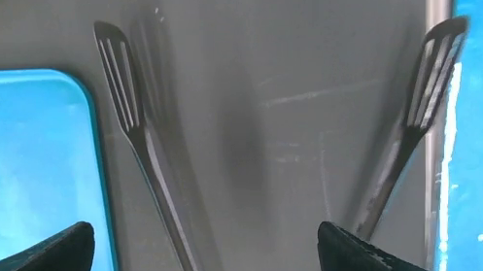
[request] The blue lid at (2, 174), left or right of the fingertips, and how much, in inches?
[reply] Just about 5 in to the left.
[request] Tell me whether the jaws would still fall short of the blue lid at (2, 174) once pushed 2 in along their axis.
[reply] yes
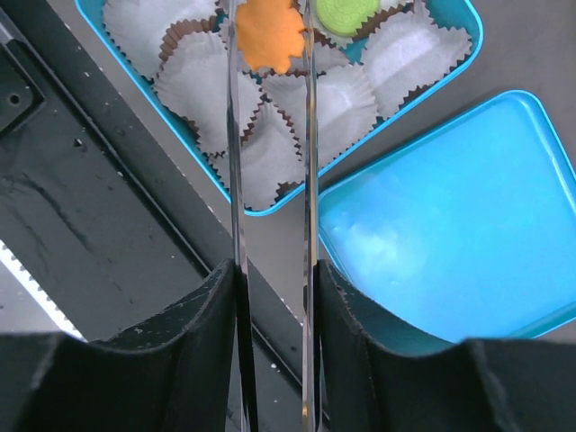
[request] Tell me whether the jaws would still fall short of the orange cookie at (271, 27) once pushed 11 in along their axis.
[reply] no
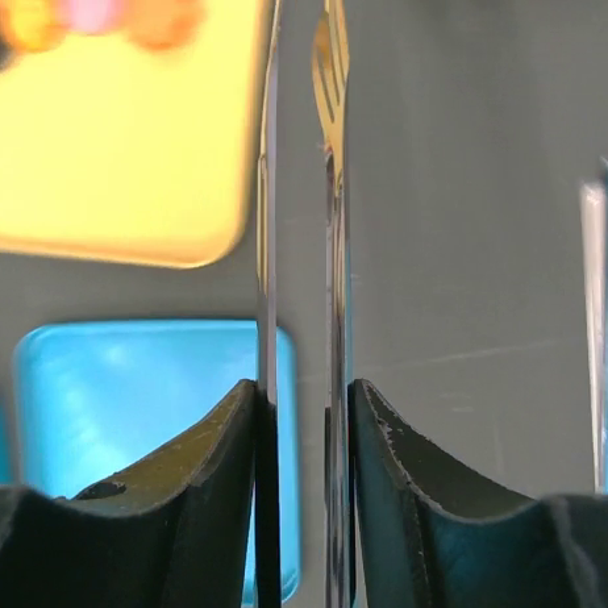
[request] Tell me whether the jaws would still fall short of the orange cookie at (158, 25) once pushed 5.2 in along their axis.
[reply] yes
